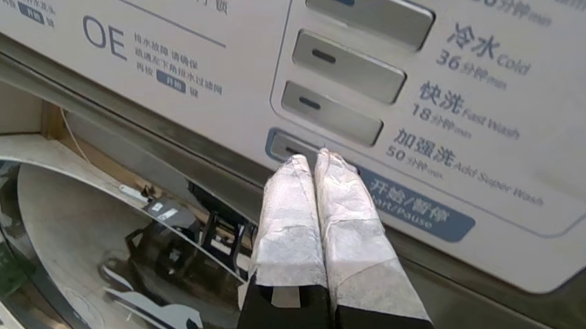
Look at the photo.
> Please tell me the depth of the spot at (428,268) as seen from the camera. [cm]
~14.3 centimetres
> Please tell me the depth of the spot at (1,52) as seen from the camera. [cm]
~16.7 centimetres
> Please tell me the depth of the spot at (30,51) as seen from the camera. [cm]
~16.0 centimetres
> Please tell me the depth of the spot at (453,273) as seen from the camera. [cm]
~14.3 centimetres
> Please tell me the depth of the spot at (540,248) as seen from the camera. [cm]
~14.0 centimetres
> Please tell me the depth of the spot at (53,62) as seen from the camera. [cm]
~15.8 centimetres
